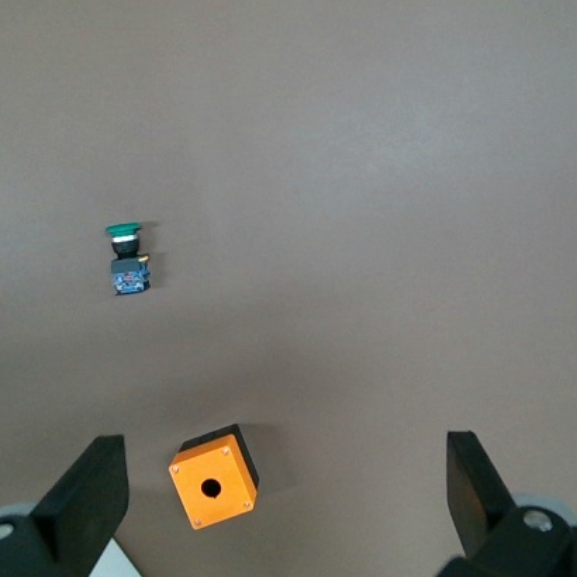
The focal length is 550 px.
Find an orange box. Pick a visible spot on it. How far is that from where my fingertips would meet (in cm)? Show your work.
Where the fingertips would meet: at (286, 441), depth ~ 16.4 cm
Orange box: at (211, 469), depth ~ 58.9 cm
Ahead = object depth - fingertip depth = 58.9 - 16.4 = 42.5 cm
Right of the fingertips ~ -10.9 cm
Down from the fingertips ~ 18.6 cm
Distance = sqrt(ahead**2 + right**2 + down**2) = sqrt(42.5**2 + (-10.9)**2 + 18.6**2) = 47.7 cm
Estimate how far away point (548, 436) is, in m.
0.650
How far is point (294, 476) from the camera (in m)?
0.653
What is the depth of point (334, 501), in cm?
65.5
